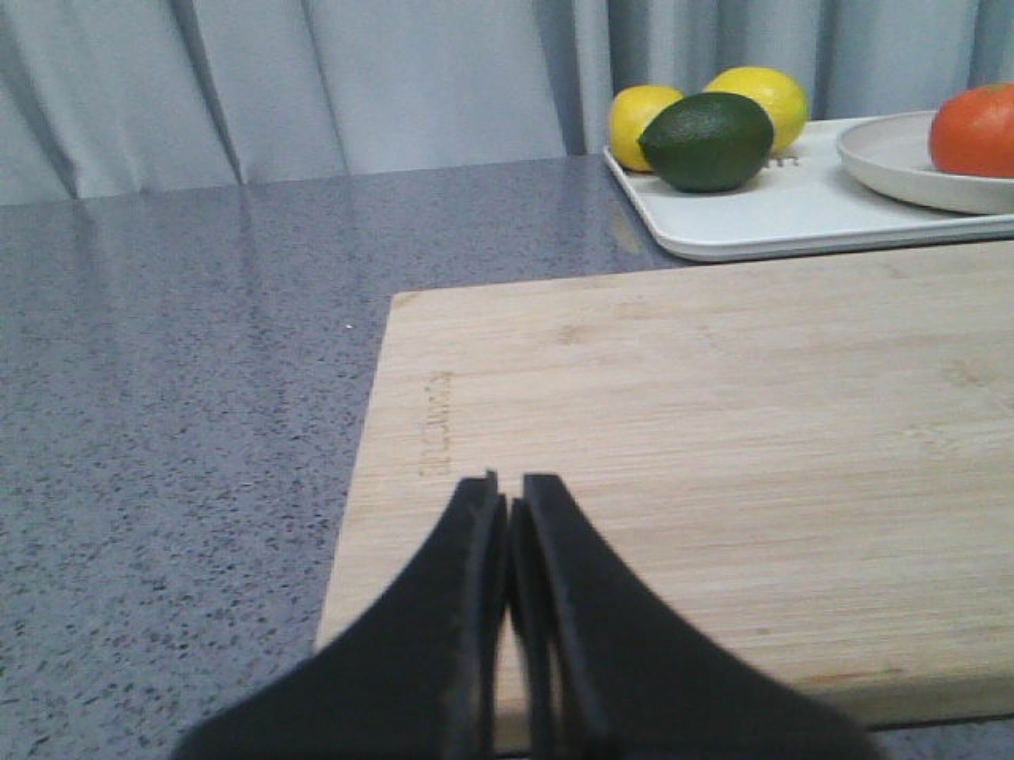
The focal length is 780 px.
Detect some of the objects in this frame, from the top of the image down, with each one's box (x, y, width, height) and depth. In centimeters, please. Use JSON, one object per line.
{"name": "yellow lemon", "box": [705, 66, 105, 86], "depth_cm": 54.7}
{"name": "red tomato", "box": [928, 82, 86, 95], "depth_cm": 45.5}
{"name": "yellow lemon", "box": [608, 84, 75, 87], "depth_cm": 54.7}
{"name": "white plate", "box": [837, 111, 177, 103], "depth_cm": 54.8}
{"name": "white plate", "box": [605, 119, 409, 144], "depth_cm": 48.6}
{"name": "wooden cutting board", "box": [318, 242, 696, 482], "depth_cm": 23.1}

